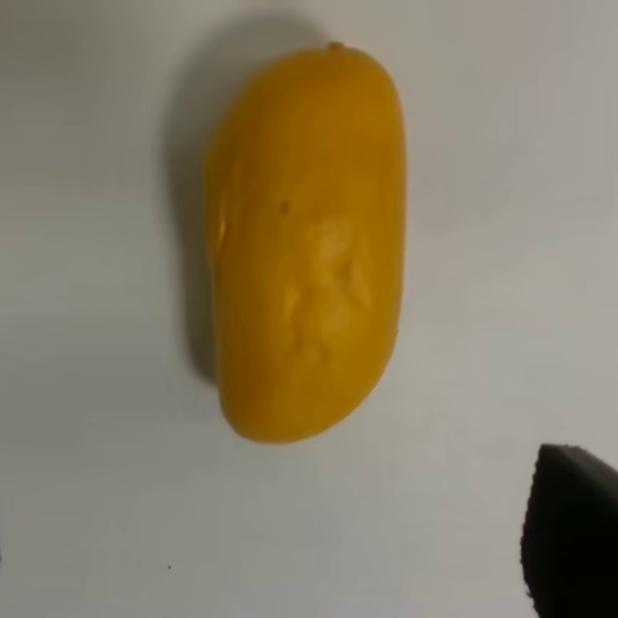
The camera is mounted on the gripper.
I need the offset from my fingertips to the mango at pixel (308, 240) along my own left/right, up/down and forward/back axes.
Right: 14 mm / up: 11 mm / forward: 107 mm
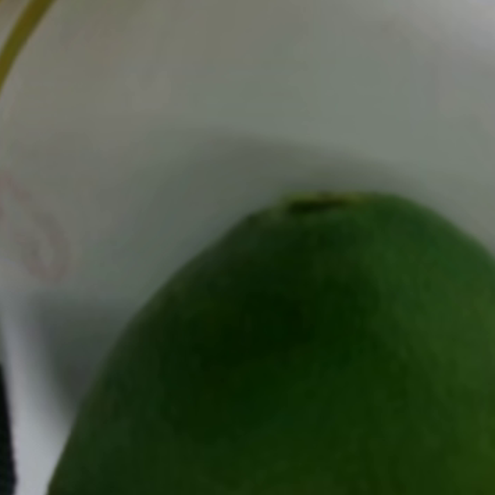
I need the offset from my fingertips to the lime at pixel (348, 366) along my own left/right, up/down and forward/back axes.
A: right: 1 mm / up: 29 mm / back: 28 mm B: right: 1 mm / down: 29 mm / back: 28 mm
A
